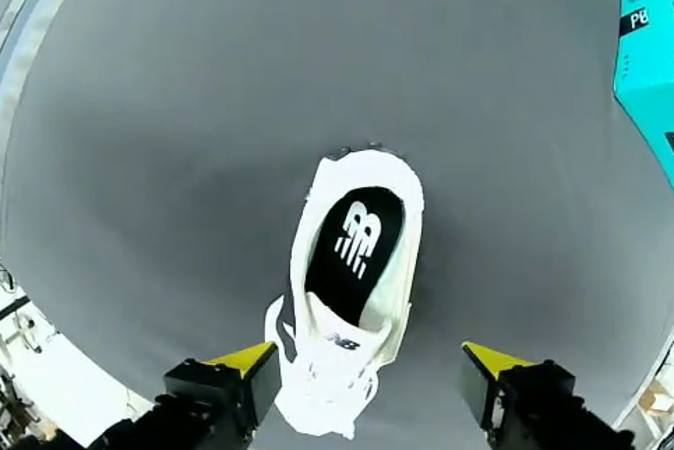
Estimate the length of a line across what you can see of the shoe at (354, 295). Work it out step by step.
Physical span ≈ 8.6 cm
Endpoints: (289, 273), (408, 314)
Apparent span = √((408 - 289)² + (314 - 273)²) = 126 px
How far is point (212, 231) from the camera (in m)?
0.26
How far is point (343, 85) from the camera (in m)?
0.24
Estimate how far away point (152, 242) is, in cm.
24.9
